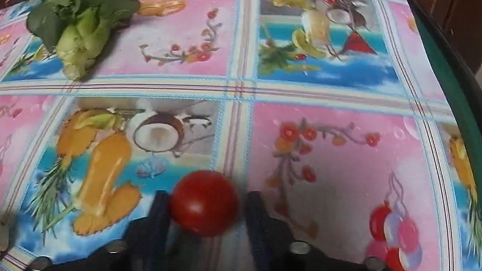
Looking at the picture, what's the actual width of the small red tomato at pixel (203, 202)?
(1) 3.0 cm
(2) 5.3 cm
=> 1
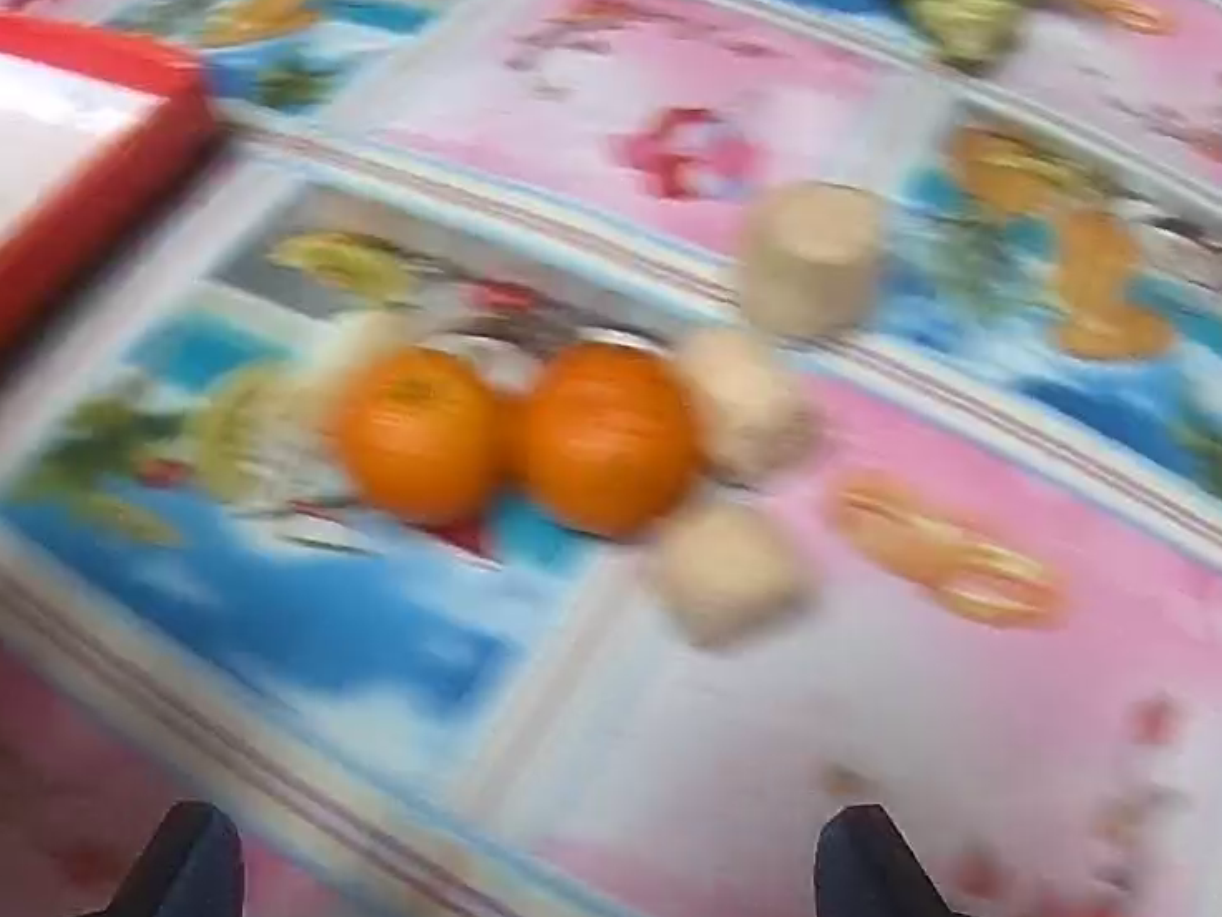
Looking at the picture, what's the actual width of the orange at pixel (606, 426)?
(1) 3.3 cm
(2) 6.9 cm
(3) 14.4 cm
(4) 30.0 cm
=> 1
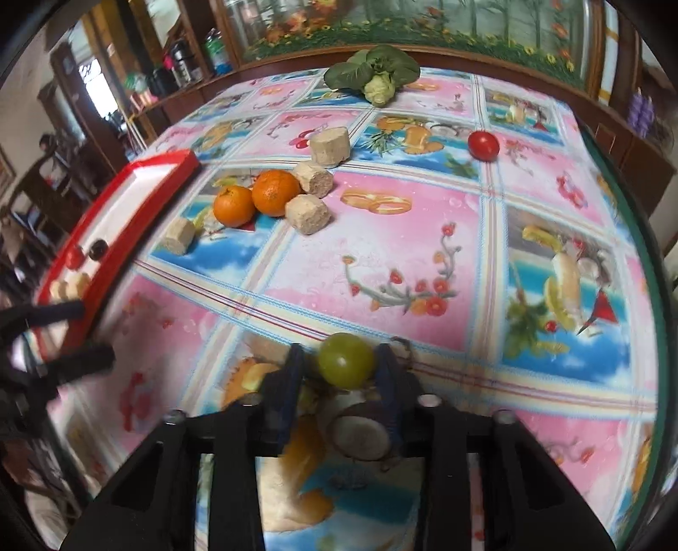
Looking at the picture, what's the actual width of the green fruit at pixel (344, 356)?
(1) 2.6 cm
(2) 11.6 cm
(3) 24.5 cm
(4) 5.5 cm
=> 1
